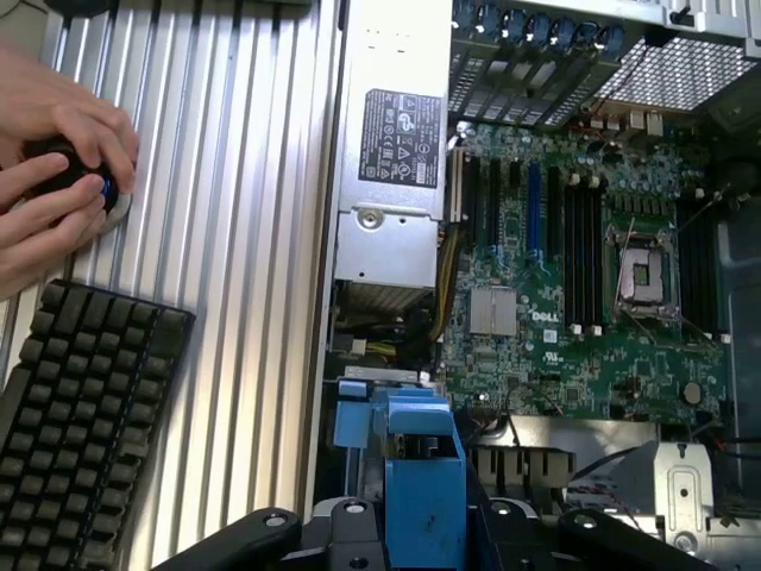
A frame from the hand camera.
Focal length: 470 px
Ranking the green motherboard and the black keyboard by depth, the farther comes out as the green motherboard.
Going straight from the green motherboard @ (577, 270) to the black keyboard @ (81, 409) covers 45.4 cm.
